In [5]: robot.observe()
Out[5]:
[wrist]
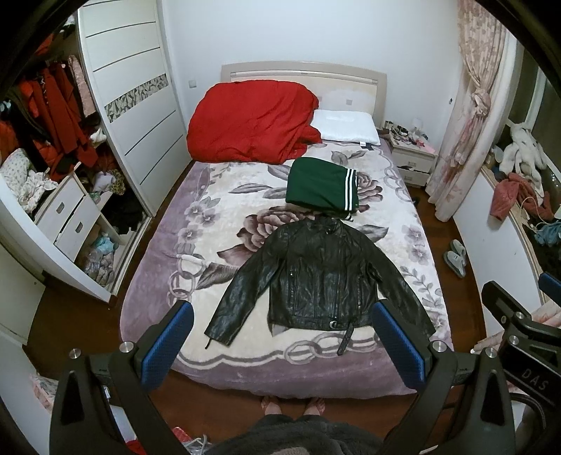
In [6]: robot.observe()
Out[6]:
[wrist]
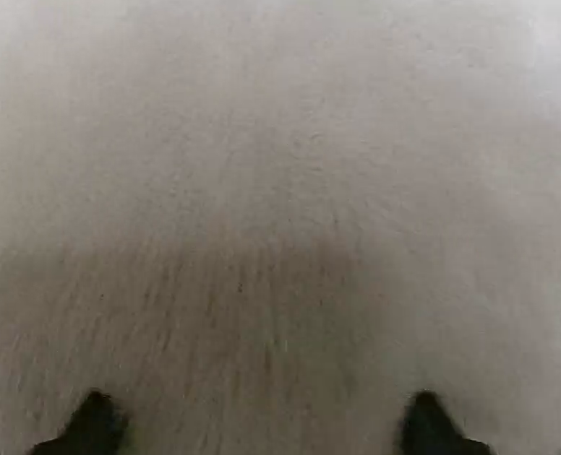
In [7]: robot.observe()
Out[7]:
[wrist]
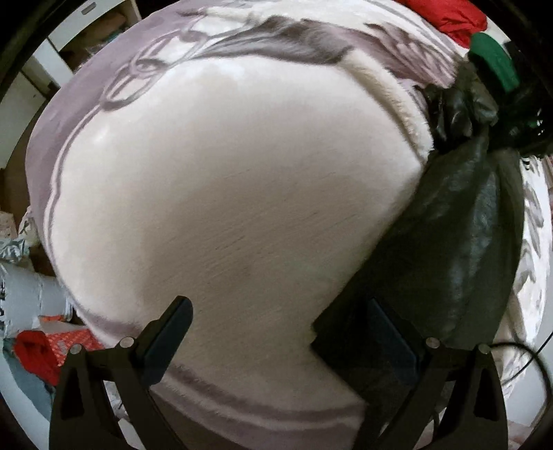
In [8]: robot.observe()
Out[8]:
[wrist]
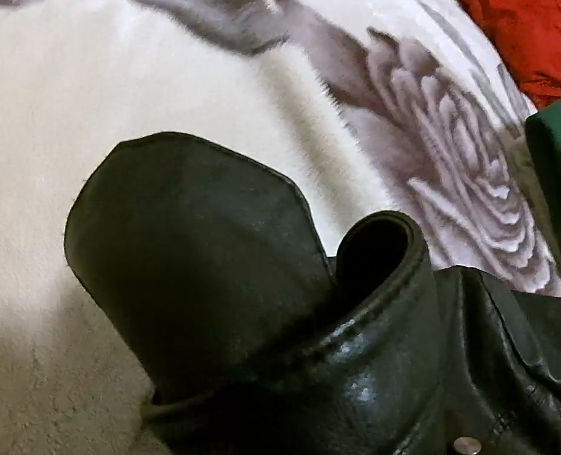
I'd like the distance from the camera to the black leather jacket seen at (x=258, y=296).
~0.07 m
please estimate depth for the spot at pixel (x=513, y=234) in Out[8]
~0.41 m
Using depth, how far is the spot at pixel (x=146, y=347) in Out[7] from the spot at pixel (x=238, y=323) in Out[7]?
~0.08 m
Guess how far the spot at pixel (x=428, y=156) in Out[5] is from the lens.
~1.87 m
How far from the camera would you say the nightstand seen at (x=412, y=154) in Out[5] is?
~1.91 m
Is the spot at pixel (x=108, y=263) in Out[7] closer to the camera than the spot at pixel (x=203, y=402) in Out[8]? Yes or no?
no
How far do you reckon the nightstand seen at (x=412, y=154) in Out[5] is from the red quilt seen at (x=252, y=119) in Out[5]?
~1.73 m
